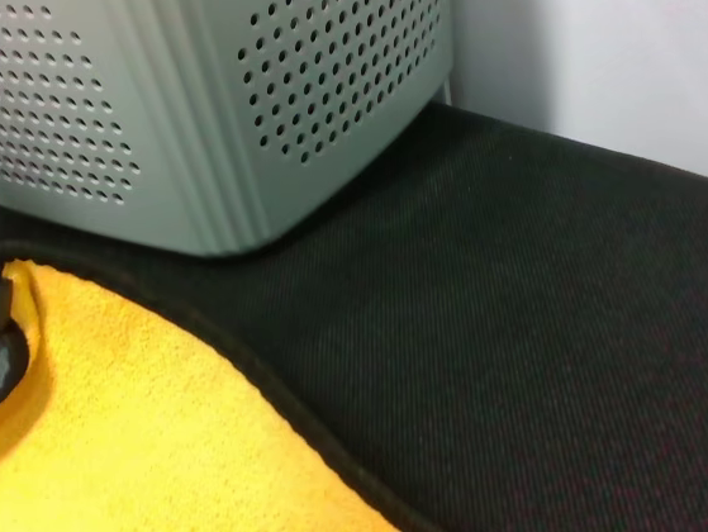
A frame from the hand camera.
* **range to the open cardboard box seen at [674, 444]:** not in frame
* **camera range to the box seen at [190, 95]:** 32 cm
